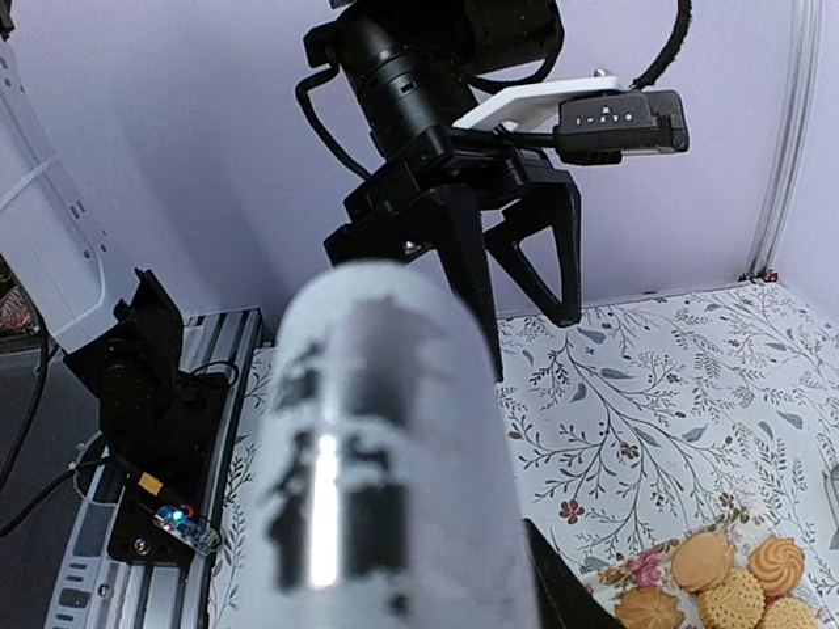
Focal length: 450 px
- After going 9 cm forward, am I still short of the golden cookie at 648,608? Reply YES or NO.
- NO.
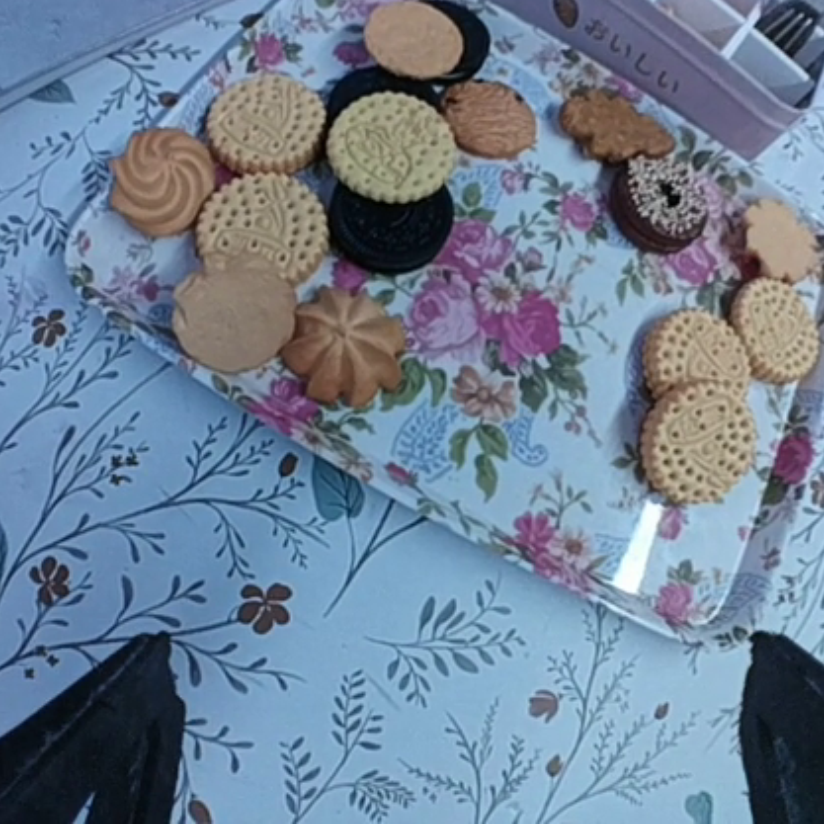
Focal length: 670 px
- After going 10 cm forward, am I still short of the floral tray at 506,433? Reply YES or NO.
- YES.
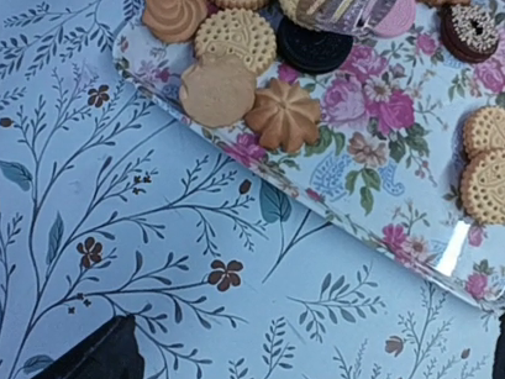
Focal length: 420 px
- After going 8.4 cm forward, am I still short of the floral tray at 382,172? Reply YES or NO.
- YES.
